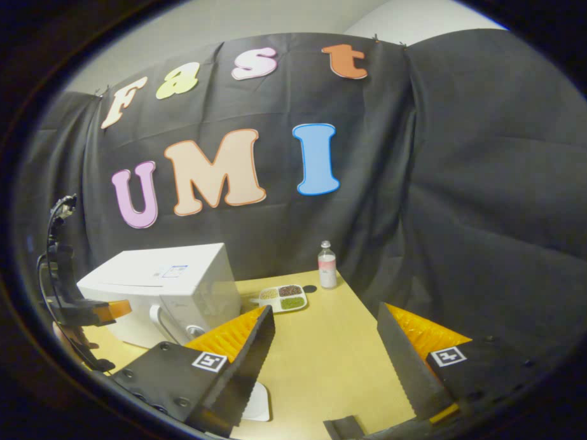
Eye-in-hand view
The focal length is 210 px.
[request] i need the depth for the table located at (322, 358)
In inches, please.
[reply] 14.8 inches
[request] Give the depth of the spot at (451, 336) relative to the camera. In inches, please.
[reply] 2.7 inches
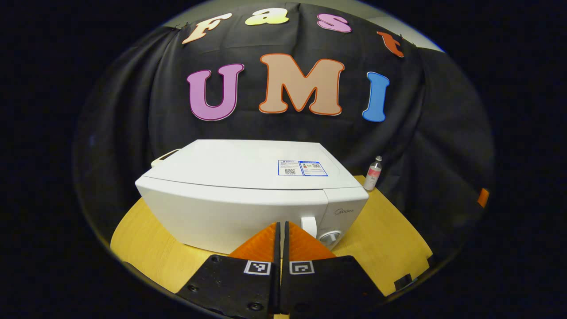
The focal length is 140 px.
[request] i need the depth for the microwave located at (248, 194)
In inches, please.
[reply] 6.3 inches
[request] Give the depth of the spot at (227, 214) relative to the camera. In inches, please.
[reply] 6.2 inches
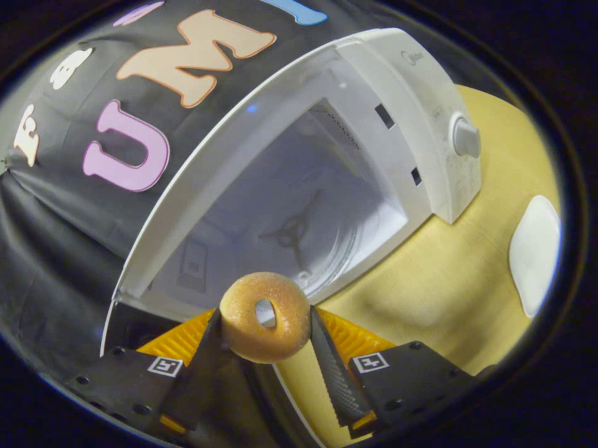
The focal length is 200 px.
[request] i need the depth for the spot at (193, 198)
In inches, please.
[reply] 4.8 inches
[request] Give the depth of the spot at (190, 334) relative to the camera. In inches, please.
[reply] 3.4 inches
